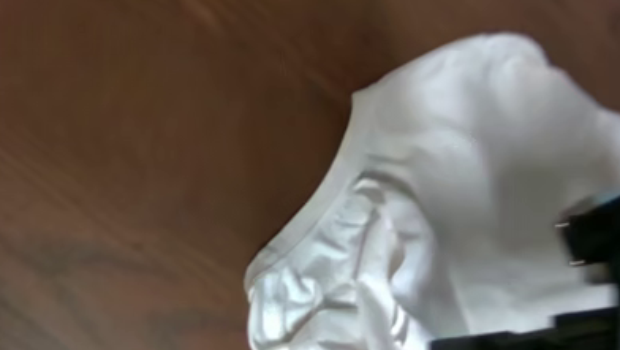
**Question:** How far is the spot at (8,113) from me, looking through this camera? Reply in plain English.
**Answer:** The depth is 0.361m.

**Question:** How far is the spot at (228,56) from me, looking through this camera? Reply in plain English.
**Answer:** The depth is 0.415m.

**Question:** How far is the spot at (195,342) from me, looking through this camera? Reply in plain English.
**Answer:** The depth is 0.359m.

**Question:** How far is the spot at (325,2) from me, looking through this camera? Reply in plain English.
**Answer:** The depth is 0.449m.

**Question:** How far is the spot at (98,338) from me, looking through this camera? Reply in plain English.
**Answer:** The depth is 0.343m.

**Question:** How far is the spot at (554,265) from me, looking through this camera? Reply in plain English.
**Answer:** The depth is 0.448m.

